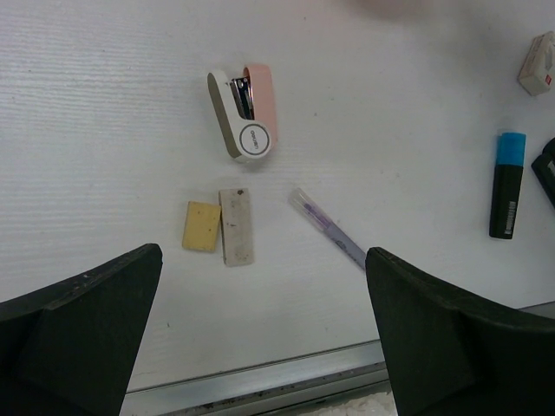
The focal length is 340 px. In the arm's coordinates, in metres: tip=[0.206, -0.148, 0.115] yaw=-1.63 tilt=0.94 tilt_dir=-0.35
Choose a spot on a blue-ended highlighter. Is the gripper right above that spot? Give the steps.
Blue-ended highlighter: at (512, 143)
Where the gripper would land: (217, 237)
Error right in the picture ~ 0.285 m
Error up in the picture ~ 0.088 m
Picture right, in the arm's axes = (cos(yaw), sin(yaw)) = (cos(-1.63), sin(-1.63)) = (-0.059, -0.998)
Picture up, in the arm's axes = (-sin(yaw), cos(yaw)) = (0.998, -0.059)
Move = error right * picture right + error up * picture up = 0.285 * (-0.059, -0.998) + 0.088 * (0.998, -0.059) = (0.071, -0.290) m
New position = tip + move = (0.206, -0.148) + (0.071, -0.290) = (0.277, -0.438) m
Length of the move = sqrt(0.071**2 + (-0.290)**2) = 0.299 m
Lined up (within 0.02 m)? 0.299 >= 0.02, so no
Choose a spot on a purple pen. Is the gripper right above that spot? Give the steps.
Purple pen: at (299, 199)
Where the gripper would land: (217, 237)
Error right in the picture ~ 0.066 m
Error up in the picture ~ 0.029 m
Picture right, in the arm's axes = (cos(yaw), sin(yaw)) = (cos(-1.63), sin(-1.63)) = (-0.059, -0.998)
Picture up, in the arm's axes = (-sin(yaw), cos(yaw)) = (0.998, -0.059)
Move = error right * picture right + error up * picture up = 0.066 * (-0.059, -0.998) + 0.029 * (0.998, -0.059) = (0.025, -0.068) m
New position = tip + move = (0.206, -0.148) + (0.025, -0.068) = (0.231, -0.216) m
Length of the move = sqrt(0.025**2 + (-0.068)**2) = 0.072 m
Lined up (within 0.02 m)? 0.072 >= 0.02, so no
